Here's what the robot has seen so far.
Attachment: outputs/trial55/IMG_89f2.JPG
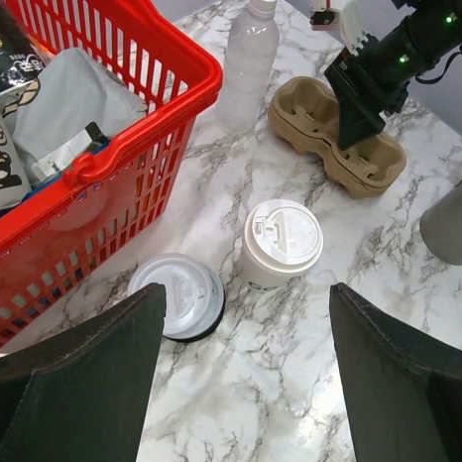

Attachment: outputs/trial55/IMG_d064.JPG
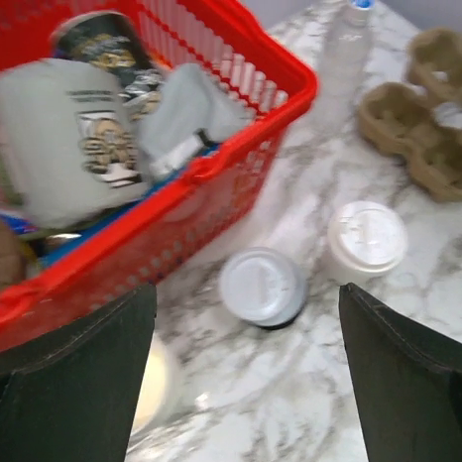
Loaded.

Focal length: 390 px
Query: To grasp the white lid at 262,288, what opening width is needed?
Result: roughly 111 millimetres
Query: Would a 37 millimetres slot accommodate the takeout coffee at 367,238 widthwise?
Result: no
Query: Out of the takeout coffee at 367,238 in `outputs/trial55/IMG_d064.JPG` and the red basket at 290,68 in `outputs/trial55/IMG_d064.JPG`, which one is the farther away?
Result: the takeout coffee
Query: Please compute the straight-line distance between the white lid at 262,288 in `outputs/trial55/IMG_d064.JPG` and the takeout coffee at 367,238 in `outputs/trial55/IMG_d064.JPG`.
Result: roughly 140 millimetres
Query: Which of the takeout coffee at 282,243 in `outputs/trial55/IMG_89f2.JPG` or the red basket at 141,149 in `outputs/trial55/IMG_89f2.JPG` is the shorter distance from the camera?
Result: the red basket
